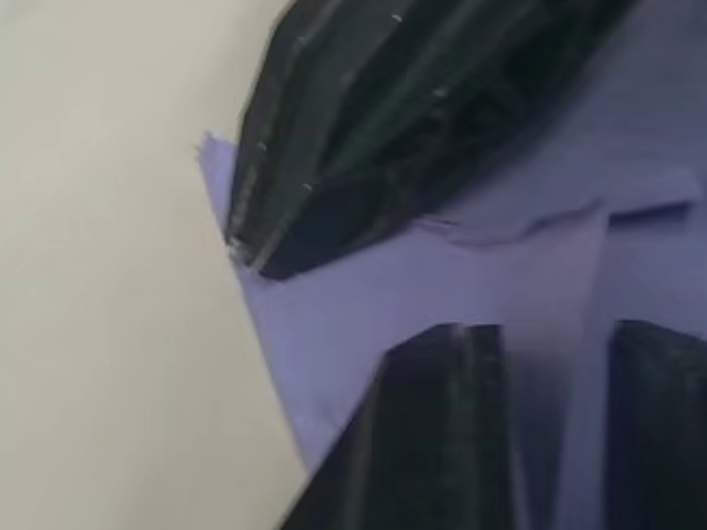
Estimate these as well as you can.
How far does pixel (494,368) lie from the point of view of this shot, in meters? 0.078 meters
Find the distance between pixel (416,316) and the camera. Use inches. 4.2 inches
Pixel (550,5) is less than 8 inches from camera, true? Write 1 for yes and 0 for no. 1
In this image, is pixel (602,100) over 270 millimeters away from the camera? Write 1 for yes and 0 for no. 0
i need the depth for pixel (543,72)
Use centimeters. 9.5 centimeters
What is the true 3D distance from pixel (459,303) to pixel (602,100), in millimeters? 35 millimeters
